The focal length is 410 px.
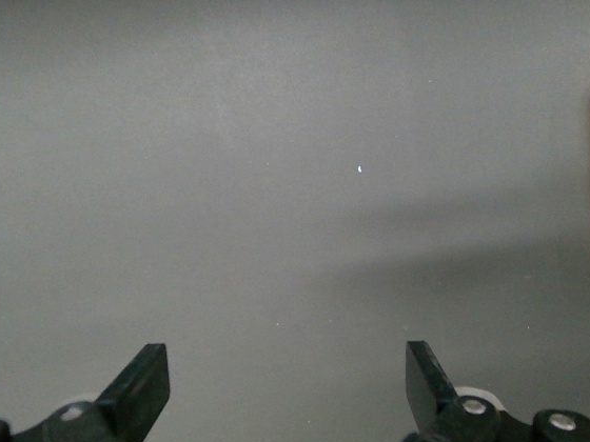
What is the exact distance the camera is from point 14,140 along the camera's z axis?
50.5cm

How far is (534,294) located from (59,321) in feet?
1.983

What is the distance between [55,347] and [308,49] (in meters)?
0.506

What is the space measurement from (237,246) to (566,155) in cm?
39.1

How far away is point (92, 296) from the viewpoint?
54.0 centimetres

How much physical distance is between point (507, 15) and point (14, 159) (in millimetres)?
592

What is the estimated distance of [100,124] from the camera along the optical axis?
0.489 m

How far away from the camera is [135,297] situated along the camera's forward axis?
1.748 feet

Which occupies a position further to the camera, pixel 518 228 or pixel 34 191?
pixel 34 191

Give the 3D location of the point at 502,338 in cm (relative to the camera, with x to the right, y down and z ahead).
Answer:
(25.4, 14.4, 48.9)

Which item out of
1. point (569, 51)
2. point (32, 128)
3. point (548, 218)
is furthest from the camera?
point (32, 128)

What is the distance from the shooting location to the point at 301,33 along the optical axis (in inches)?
17.36

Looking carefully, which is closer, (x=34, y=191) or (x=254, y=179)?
(x=254, y=179)

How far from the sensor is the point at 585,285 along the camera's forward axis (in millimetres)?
463

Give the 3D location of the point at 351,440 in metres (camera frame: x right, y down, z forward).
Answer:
(0.076, 0.293, 0.543)

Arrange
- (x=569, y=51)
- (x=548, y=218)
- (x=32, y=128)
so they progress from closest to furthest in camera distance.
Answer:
(x=569, y=51)
(x=548, y=218)
(x=32, y=128)

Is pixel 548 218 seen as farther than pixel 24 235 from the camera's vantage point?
No

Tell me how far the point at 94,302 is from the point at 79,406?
1.577ft

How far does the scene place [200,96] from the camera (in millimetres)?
468

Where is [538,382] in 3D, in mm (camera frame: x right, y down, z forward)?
(305, 203, 496)

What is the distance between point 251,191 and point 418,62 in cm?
23.6

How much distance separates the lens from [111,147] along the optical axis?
494 mm

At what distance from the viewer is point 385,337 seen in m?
0.506
